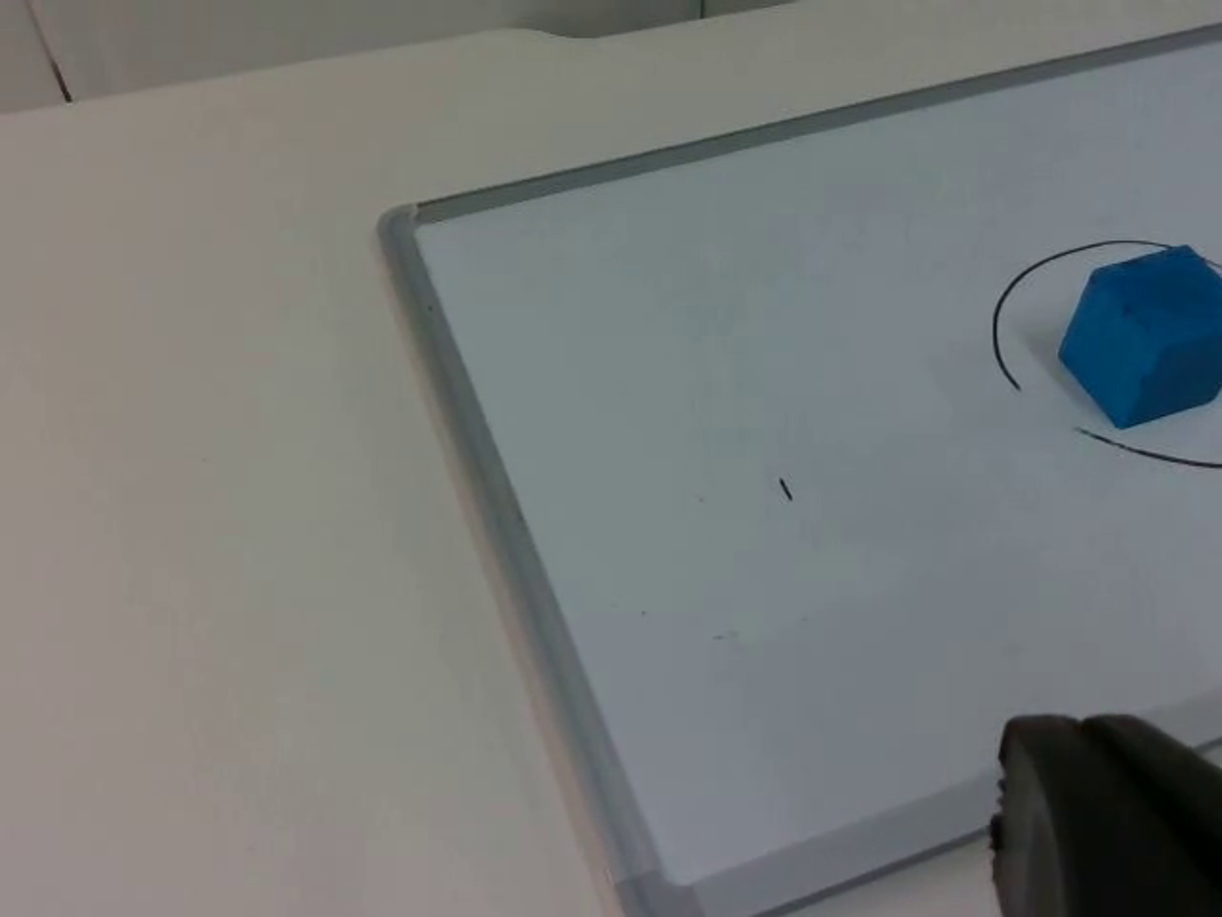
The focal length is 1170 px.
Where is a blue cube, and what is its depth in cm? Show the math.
Pixel: (1146, 333)
Edge pixels: (1124, 263), (1169, 415)
Span in the image = √((1169 − 1124)² + (415 − 263)²) = 159 px
Real span ≈ 6.8 cm
Distance from the camera = focal length × real span ÷ span in the image = 1170 × 6.8 ÷ 159 = 50.0 cm
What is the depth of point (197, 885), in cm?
38.0
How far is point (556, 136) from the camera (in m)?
0.652
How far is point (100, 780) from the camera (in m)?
0.404
